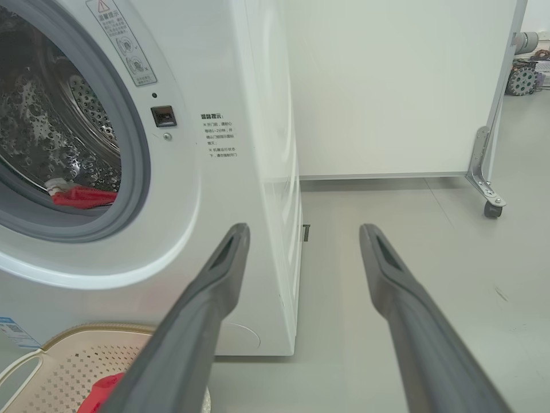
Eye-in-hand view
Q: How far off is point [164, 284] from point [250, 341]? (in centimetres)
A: The distance is about 18 centimetres.
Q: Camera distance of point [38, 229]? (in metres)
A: I'd say 0.41 metres.
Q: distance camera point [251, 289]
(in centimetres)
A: Close to 41 centimetres.
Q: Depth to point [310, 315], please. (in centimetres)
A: The camera is 60 centimetres from point [310, 315].
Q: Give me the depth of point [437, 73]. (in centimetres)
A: Approximately 77 centimetres.
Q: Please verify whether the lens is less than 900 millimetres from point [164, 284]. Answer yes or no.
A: Yes.
